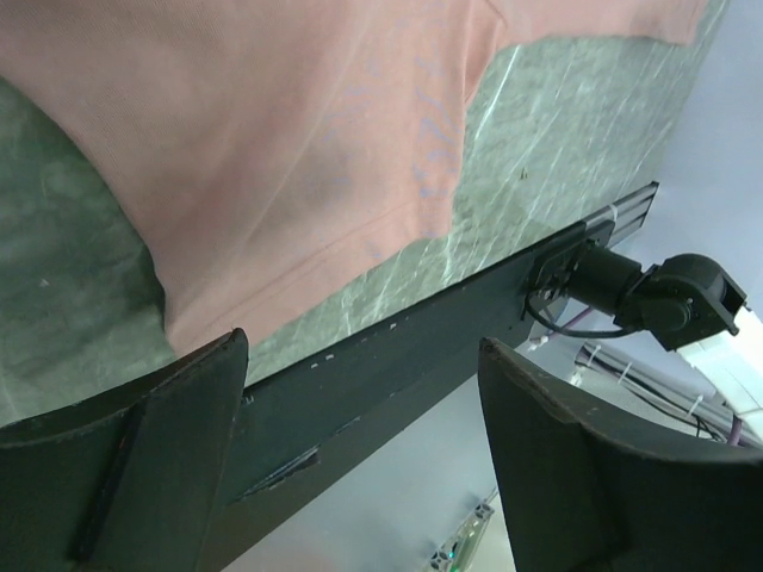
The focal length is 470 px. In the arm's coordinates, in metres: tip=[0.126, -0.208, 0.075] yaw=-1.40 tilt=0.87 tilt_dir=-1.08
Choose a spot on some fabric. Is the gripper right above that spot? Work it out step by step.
Fabric: pixel (274, 140)
Where the gripper would land: (240, 265)
Gap right in the picture ≈ 0.023 m
Gap up in the picture ≈ 0.045 m
Picture right, in the arm's axes = (cos(yaw), sin(yaw)) = (cos(-1.40), sin(-1.40)) = (0.170, -0.985)
Picture up, in the arm's axes = (-sin(yaw), cos(yaw)) = (0.985, 0.170)
Move = gap right × picture right + gap up × picture up = 0.023 × (0.170, -0.985) + 0.045 × (0.985, 0.170) = (0.048, -0.015) m
New position = tip + move = (0.126, -0.208) + (0.048, -0.015) = (0.174, -0.223) m
Length of the move = √(0.048² + (-0.015)²) = 0.050 m
Lined up (within 0.02 m)? 0.050 ≥ 0.02, so no
